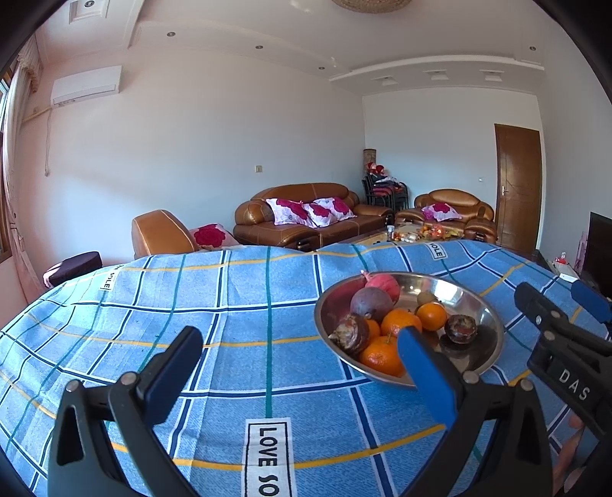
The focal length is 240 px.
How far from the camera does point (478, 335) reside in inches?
8.57

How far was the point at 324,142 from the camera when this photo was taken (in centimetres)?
342.7

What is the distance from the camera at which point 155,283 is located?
13.79 inches

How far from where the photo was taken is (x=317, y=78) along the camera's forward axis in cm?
302.5

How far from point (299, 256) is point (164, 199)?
7.586 feet

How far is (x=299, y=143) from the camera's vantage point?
10.205ft

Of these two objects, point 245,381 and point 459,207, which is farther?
point 459,207

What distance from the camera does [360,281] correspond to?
0.340 m

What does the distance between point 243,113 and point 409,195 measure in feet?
10.259

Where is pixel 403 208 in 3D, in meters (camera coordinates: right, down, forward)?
(1.874, -0.963, 3.853)

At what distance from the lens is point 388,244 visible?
40.6cm

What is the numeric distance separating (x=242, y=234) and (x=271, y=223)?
1.108 ft

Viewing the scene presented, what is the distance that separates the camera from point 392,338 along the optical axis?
205 millimetres

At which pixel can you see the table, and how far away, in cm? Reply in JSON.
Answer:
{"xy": [230, 306], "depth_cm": 33.7}

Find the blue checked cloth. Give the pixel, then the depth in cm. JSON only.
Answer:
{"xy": [153, 298], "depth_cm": 33.8}

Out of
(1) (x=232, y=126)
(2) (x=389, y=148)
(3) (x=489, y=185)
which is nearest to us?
(1) (x=232, y=126)

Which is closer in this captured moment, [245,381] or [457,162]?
[245,381]

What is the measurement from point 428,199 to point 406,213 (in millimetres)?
593

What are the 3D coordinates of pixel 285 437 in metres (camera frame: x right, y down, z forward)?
(-0.011, 0.139, 0.147)
